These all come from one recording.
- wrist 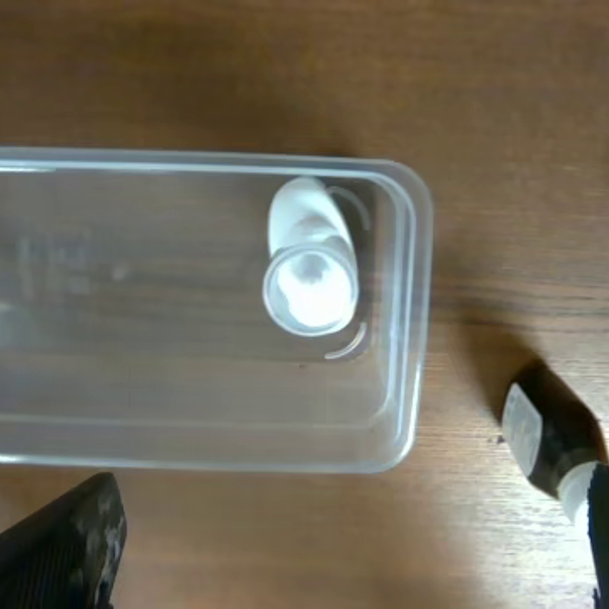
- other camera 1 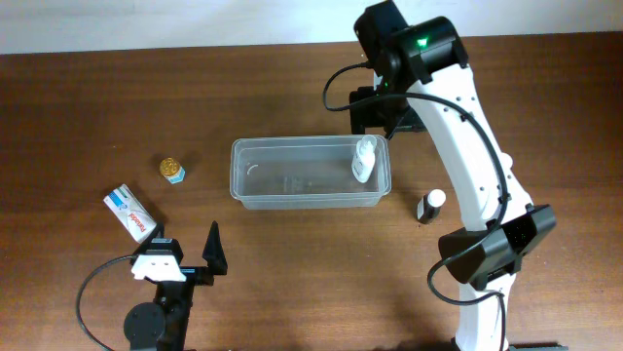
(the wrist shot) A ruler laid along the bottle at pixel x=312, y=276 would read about 0.064 meters.
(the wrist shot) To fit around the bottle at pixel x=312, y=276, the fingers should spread 0.030 meters.
